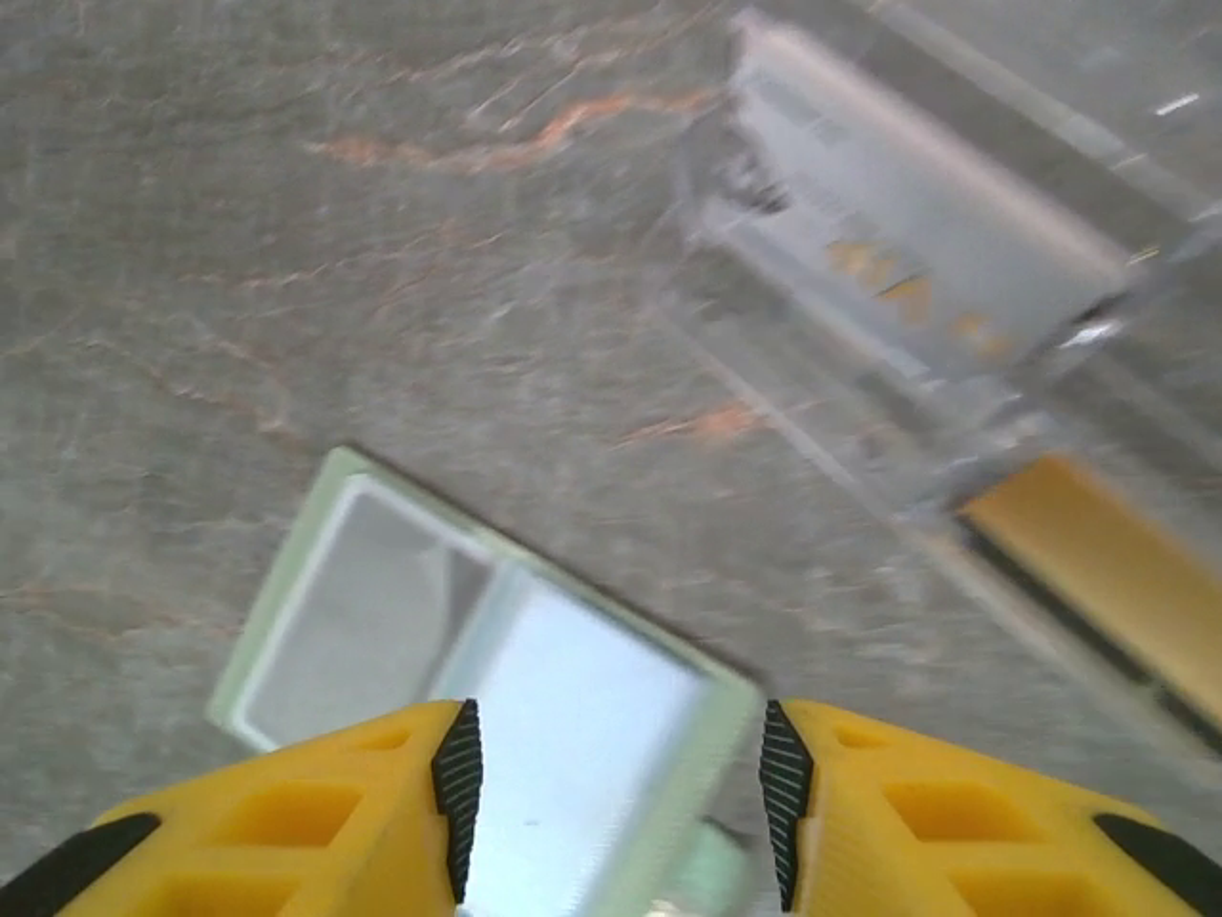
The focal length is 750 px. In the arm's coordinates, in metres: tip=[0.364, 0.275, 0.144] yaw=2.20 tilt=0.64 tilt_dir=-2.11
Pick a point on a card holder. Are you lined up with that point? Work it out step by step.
Card holder: at (365, 612)
Where the gripper would land, going straight down: (744, 627)
Error right in the picture ~ -0.119 m
Error up in the picture ~ 0.003 m
Picture right, in the arm's axes = (cos(yaw), sin(yaw)) = (cos(2.20), sin(2.20)) = (-0.589, 0.808)
Picture up, in the arm's axes = (-sin(yaw), cos(yaw)) = (-0.808, -0.589)
Move = error right * picture right + error up * picture up = -0.119 * (-0.589, 0.808) + 0.003 * (-0.808, -0.589) = (0.068, -0.098) m
Target = tip + move = (0.364, 0.275) + (0.068, -0.098) = (0.432, 0.177) m
Length of the move = sqrt(0.068**2 + (-0.098)**2) = 0.119 m
Lined up (within 0.02 m)? 0.119 >= 0.02, so no
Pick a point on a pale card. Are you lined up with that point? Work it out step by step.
Pale card: at (898, 258)
Where the gripper would land, going straight down: (744, 627)
Error right in the picture ~ 0.042 m
Error up in the picture ~ 0.086 m
Picture right, in the arm's axes = (cos(yaw), sin(yaw)) = (cos(2.20), sin(2.20)) = (-0.589, 0.808)
Picture up, in the arm's axes = (-sin(yaw), cos(yaw)) = (-0.808, -0.589)
Move = error right * picture right + error up * picture up = 0.042 * (-0.589, 0.808) + 0.086 * (-0.808, -0.589) = (-0.094, -0.017) m
Target = tip + move = (0.364, 0.275) + (-0.094, -0.017) = (0.270, 0.258) m
Length of the move = sqrt((-0.094)**2 + (-0.017)**2) = 0.096 m
Lined up (within 0.02 m)? 0.096 >= 0.02, so no
